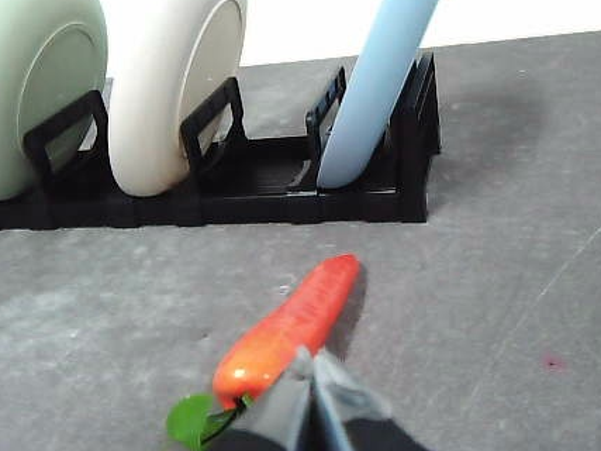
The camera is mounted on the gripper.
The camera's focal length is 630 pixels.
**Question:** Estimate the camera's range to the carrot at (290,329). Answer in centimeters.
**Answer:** Approximately 30.2 centimeters.

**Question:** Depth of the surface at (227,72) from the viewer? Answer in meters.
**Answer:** 0.502 meters or so.

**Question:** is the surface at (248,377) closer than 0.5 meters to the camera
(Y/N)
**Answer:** Y.

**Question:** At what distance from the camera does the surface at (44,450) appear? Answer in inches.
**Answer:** Its depth is about 11.9 inches.

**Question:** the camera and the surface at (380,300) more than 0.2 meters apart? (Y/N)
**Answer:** Y.

